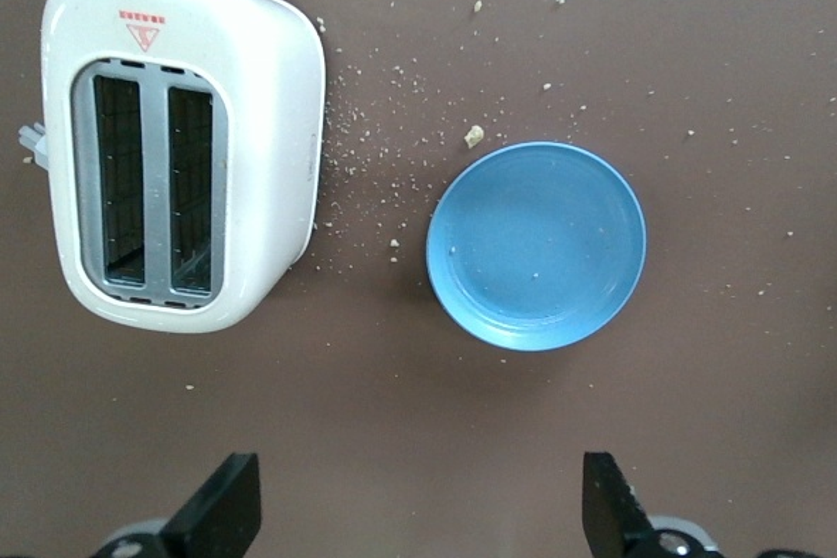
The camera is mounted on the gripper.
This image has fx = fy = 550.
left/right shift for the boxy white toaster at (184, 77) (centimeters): 14 left
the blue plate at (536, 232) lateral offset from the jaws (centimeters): 8 right
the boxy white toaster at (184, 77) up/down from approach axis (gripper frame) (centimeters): 15 up
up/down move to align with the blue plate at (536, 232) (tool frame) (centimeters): 5 up
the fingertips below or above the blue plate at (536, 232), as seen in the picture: below
